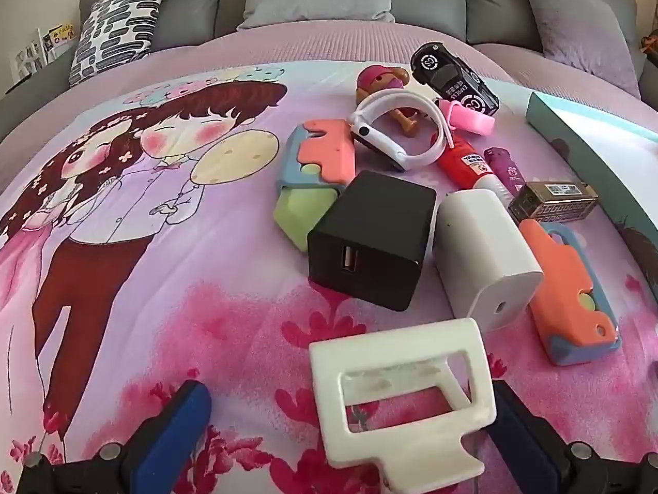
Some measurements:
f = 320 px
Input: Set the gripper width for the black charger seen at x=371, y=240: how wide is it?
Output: 4 centimeters
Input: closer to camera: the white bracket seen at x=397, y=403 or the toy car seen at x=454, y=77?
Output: the white bracket
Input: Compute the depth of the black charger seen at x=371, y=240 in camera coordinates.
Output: 11 centimeters
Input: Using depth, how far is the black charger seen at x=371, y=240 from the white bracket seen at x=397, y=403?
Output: 6 centimeters
